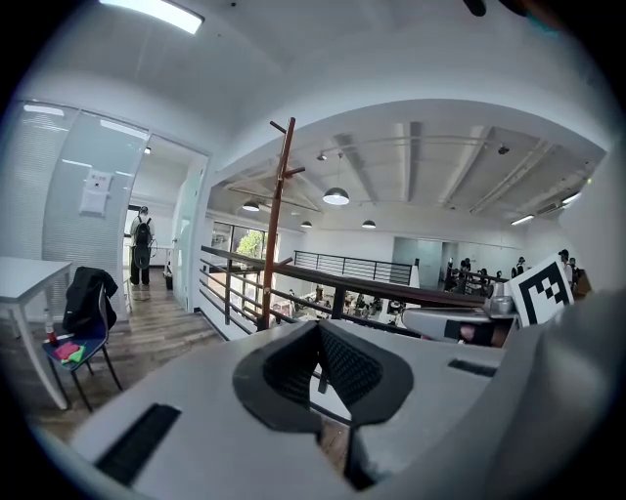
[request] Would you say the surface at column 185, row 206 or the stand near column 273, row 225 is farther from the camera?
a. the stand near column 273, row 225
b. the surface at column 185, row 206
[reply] b.
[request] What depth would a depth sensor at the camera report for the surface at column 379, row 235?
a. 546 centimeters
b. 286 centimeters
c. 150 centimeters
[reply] a.
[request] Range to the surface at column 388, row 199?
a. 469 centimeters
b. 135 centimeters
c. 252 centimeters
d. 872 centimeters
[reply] a.
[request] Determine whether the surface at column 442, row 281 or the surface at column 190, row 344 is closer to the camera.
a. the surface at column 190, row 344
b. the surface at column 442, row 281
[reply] a.
